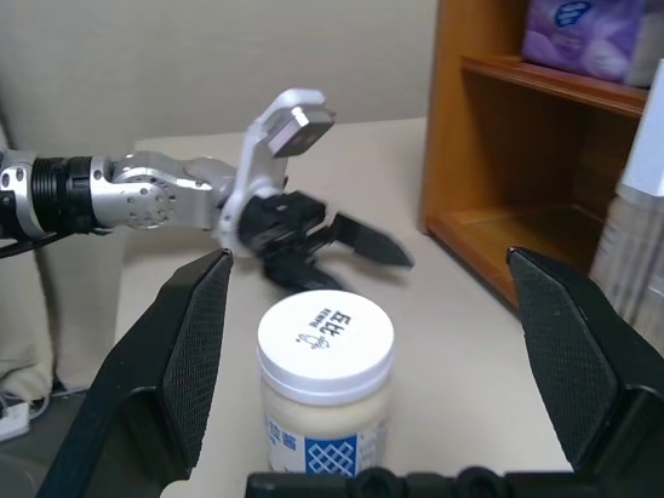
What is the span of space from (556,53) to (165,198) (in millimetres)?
293

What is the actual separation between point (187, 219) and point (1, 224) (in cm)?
12.4

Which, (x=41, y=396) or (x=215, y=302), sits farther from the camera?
(x=41, y=396)

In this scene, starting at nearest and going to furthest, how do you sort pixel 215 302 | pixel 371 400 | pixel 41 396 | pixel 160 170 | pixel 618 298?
pixel 215 302 < pixel 371 400 < pixel 618 298 < pixel 160 170 < pixel 41 396

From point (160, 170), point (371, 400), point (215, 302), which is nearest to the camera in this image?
point (215, 302)

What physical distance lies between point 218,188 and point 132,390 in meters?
0.304

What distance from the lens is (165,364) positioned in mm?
71

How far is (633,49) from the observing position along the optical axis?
0.271 meters

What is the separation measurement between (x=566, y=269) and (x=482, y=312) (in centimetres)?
28.3

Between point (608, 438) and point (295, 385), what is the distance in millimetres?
120

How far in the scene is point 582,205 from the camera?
45.3 cm

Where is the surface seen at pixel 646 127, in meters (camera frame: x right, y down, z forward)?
(0.140, -0.054, 0.211)

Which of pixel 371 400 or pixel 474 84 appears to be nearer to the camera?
pixel 371 400

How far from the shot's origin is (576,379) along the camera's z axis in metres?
0.078

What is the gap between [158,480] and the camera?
0.075m

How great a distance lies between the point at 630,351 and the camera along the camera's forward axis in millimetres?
72

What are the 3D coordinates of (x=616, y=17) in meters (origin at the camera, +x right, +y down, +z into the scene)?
(0.168, -0.137, 0.279)

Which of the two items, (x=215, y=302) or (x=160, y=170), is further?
(x=160, y=170)

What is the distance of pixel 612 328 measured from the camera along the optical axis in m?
0.076

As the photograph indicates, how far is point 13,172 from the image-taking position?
32.9 cm

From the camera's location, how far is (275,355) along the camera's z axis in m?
0.181

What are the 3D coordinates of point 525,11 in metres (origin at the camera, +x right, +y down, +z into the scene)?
(0.150, -0.185, 0.367)

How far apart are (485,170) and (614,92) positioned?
0.541ft
